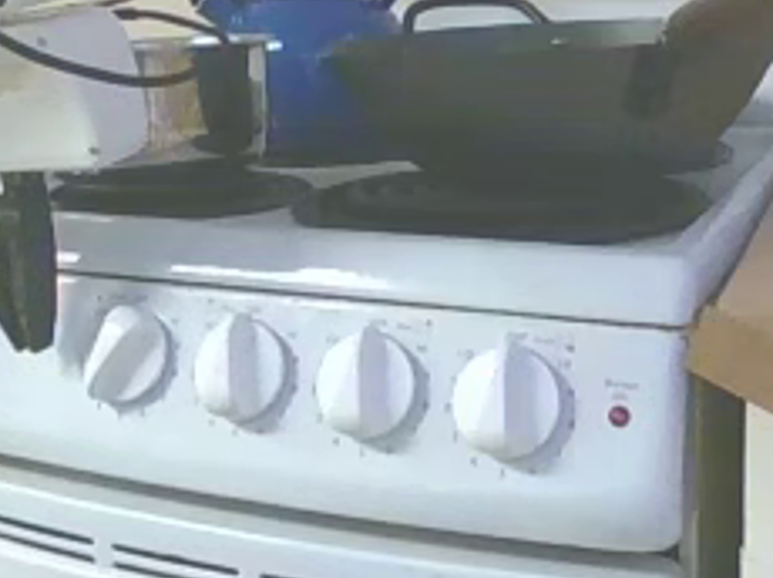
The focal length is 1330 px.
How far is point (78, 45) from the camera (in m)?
0.611
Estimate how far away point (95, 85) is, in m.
0.613
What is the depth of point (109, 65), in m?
0.622
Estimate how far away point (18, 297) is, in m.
0.685
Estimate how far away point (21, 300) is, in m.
0.684
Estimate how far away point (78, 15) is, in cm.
62.2
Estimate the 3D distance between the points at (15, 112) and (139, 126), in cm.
6.2
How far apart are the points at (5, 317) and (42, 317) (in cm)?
2.0
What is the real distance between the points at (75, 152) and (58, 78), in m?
0.037
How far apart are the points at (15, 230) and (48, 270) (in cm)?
3.4
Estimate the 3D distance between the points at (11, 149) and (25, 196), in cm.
3.6
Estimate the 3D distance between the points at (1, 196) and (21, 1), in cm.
12.0
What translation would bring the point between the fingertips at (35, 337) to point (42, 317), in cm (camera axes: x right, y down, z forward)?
0.5, -1.2, -1.0
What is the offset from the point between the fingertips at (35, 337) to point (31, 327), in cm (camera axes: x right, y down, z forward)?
0.1, -0.8, -1.5
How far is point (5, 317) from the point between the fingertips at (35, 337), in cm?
2.0
